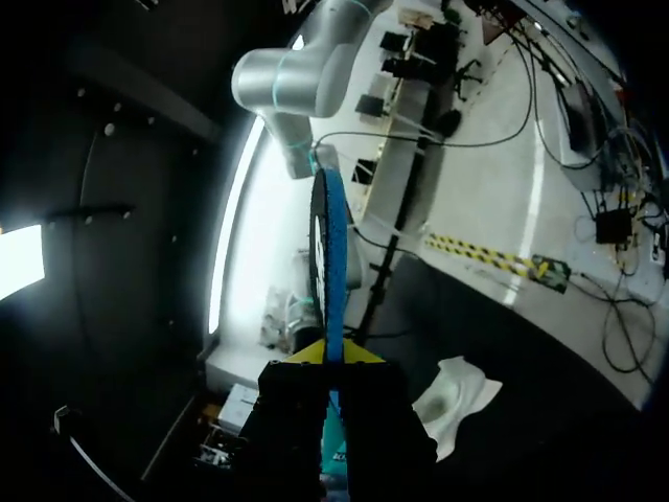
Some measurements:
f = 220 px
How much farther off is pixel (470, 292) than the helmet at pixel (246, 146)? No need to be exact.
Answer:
Not found.
I want to know how far pixel (411, 163) is from the camera. No need to be exact.
Answer:
10 ft.
Could you figure out which of pixel (410, 110) and pixel (428, 386) is farther away?
Answer:
Pixel (410, 110).
Point to the insole.
Answer:
(332, 252)
